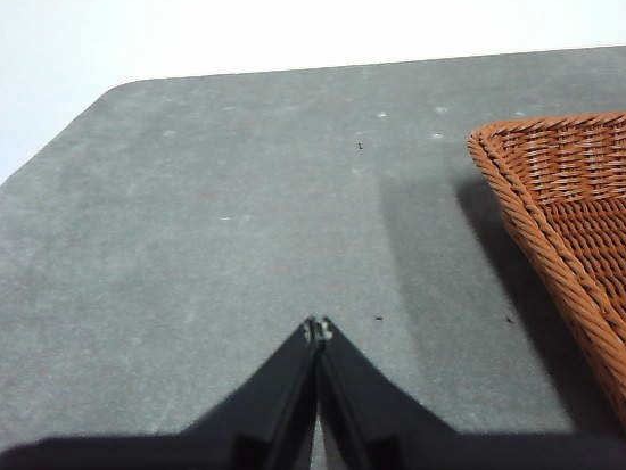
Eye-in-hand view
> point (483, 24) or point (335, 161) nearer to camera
Point (335, 161).
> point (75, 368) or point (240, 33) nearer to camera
Point (75, 368).
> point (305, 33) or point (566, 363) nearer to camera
Point (566, 363).
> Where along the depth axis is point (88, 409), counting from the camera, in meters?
0.262 metres.
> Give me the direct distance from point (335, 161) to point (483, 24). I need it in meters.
0.373 metres.
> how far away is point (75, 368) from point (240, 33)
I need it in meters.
0.540 metres.
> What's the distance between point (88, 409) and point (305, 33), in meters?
0.576 metres.
